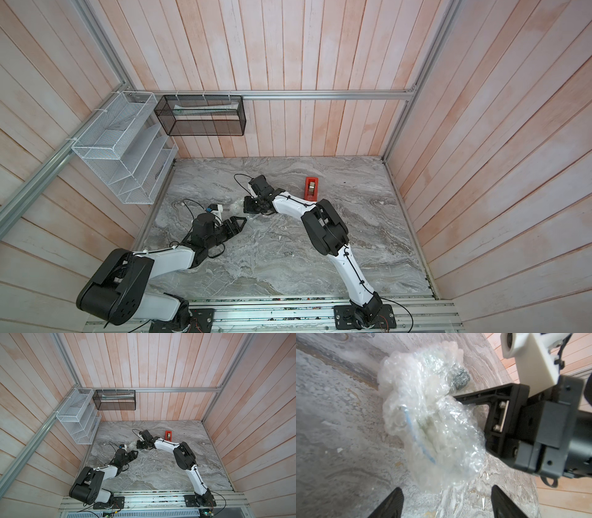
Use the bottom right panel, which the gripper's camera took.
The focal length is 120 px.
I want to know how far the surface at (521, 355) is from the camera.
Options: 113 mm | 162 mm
113 mm
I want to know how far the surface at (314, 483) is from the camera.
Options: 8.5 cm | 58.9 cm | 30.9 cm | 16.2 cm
8.5 cm
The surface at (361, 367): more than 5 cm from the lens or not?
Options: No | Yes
Yes
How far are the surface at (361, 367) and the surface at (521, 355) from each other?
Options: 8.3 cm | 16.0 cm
16.0 cm
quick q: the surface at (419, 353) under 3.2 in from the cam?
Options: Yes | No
No
